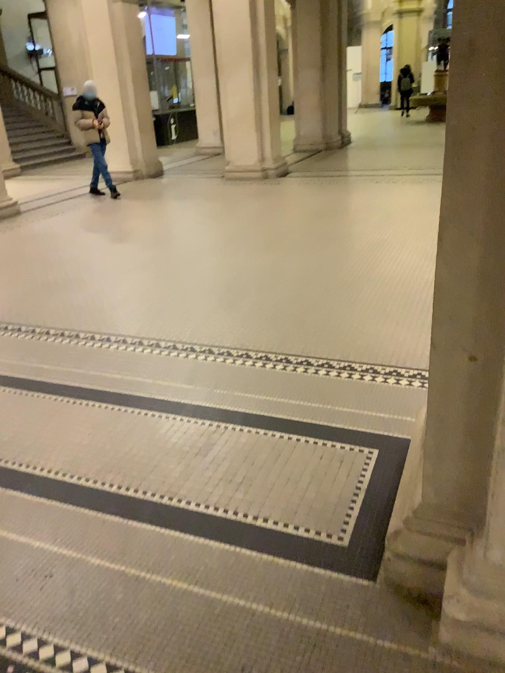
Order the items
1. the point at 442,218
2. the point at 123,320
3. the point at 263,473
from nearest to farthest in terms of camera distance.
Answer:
1. the point at 442,218
2. the point at 263,473
3. the point at 123,320

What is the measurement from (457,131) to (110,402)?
2249 mm

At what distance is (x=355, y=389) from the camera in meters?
2.89

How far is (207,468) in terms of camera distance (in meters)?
2.37

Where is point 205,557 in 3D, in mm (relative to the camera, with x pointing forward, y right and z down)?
(1907, -157, 777)

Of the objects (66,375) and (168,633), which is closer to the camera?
(168,633)

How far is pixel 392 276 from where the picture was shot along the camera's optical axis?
4.43 meters

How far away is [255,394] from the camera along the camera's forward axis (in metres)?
2.93

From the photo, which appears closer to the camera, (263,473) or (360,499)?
(360,499)

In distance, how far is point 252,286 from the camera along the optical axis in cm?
447

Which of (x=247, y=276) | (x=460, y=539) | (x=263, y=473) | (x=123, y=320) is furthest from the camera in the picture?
(x=247, y=276)

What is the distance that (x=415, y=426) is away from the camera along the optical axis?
244 centimetres

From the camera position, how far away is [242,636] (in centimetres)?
162

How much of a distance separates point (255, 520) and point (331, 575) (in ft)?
1.19

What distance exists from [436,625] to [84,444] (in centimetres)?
168

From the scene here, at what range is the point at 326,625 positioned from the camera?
164 centimetres

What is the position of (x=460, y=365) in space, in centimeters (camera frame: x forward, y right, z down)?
(146, 54, 9)

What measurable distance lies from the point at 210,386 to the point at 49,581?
136 cm

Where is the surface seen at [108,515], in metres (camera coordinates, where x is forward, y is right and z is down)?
(2.14, -0.55, 0.71)

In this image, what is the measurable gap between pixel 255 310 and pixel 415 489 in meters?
2.38

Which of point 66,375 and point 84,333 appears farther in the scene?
point 84,333

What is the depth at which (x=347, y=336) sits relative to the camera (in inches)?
137

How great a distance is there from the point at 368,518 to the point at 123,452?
3.68 feet
